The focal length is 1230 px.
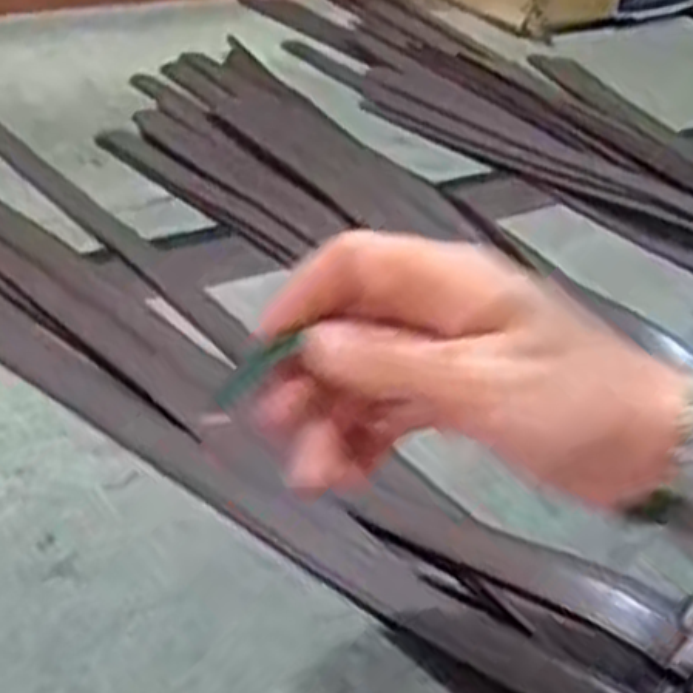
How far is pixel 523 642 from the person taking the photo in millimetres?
524

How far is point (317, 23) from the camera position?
1.16 metres

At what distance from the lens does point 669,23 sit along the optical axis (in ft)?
4.06

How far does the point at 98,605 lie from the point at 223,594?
54 mm

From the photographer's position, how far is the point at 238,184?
2.874 ft

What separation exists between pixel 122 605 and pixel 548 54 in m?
0.79

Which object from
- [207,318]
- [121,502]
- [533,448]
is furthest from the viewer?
[207,318]

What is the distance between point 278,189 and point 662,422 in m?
0.52

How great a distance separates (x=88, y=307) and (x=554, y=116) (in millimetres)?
459

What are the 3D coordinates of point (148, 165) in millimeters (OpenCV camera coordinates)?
(-146, -134, 906)

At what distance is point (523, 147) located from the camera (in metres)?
0.96

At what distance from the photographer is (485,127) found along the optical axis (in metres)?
0.99

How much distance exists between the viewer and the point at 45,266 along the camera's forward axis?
752 millimetres

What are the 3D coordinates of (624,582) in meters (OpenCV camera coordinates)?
(0.121, 0.103, 0.542)

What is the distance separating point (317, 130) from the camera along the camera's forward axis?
0.93 m

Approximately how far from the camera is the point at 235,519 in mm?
593

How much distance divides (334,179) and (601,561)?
0.38m

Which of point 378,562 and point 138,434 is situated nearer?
point 378,562

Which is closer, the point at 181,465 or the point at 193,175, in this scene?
the point at 181,465

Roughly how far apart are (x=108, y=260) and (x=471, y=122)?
35.9 cm

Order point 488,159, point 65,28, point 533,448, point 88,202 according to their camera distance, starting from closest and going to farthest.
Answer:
1. point 533,448
2. point 88,202
3. point 488,159
4. point 65,28

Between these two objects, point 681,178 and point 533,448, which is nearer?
point 533,448

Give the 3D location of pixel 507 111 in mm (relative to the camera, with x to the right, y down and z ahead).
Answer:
(131, -192, 995)
